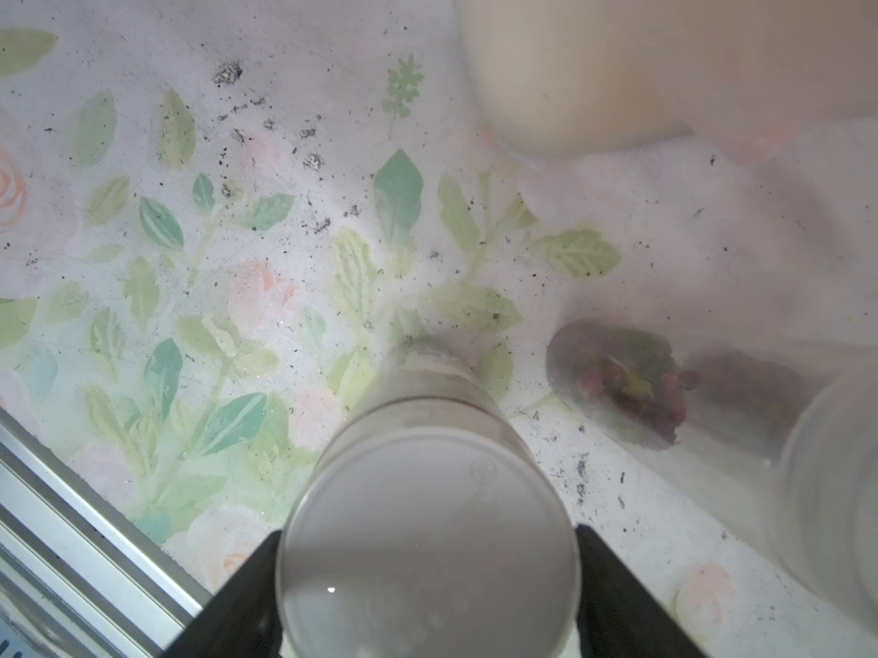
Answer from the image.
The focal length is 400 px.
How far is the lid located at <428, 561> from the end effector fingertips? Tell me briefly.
The Euclidean distance from the gripper fingertips to the lid located at <428, 561> is 0.5 inches.

